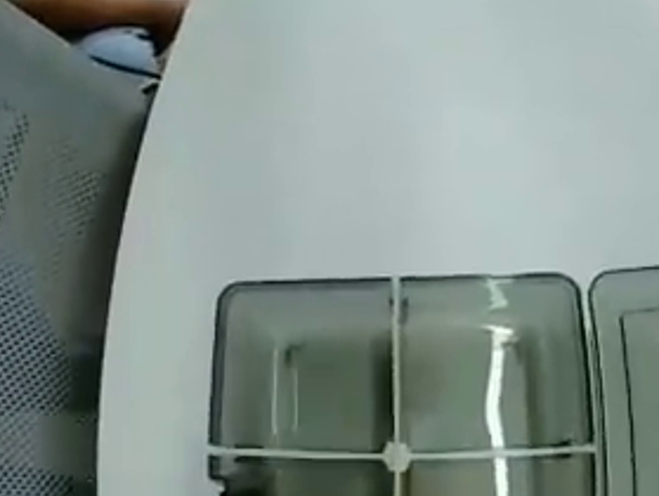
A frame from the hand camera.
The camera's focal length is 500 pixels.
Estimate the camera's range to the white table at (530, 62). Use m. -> 0.242m
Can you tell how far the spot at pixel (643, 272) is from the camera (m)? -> 0.144m
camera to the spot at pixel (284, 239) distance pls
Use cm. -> 21.9cm
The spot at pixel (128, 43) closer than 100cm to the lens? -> Yes
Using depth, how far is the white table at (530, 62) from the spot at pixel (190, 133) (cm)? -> 18.5cm
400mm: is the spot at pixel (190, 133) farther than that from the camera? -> No
